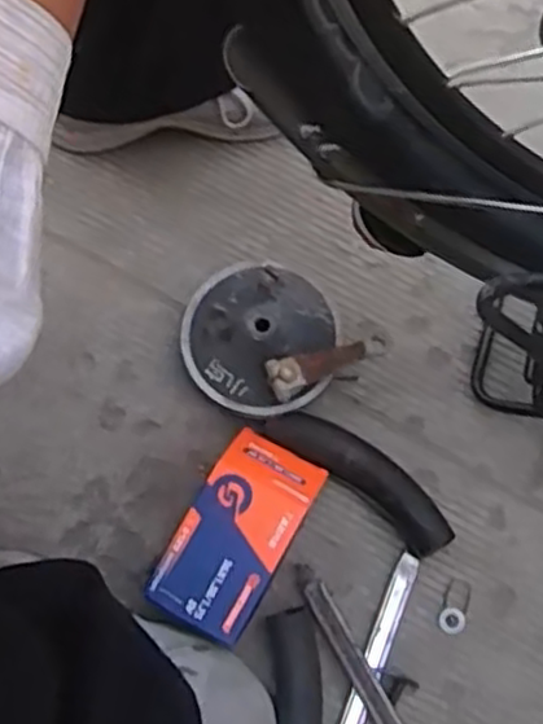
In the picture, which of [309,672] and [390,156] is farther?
[309,672]

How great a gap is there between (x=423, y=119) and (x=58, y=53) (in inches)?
12.00

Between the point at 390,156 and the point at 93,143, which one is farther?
the point at 93,143

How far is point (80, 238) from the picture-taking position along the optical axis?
742mm

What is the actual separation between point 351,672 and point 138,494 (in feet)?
0.710

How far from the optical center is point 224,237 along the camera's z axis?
0.756 m

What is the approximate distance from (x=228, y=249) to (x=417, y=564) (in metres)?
0.311

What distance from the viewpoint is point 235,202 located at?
2.511 ft

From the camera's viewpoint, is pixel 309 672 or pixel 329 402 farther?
pixel 329 402

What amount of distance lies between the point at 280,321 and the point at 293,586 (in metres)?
0.208

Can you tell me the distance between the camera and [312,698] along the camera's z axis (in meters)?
0.630

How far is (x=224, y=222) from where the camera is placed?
2.494 ft

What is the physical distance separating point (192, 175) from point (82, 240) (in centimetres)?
11.4

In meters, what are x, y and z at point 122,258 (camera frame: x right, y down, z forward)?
(-0.127, -0.088, 0.742)

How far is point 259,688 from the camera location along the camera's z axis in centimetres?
62.0

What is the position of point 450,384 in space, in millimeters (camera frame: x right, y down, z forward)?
(150, 19, 716)

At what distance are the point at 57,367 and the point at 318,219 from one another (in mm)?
257

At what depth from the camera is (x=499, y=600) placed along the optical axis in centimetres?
66.0

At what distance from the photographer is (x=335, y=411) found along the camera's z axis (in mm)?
706

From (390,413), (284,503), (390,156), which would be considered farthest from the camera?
(390,413)

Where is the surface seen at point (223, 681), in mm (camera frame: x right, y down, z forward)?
(-35, 232, 607)

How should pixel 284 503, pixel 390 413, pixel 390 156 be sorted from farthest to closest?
pixel 390 413, pixel 284 503, pixel 390 156

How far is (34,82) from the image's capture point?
0.806 ft
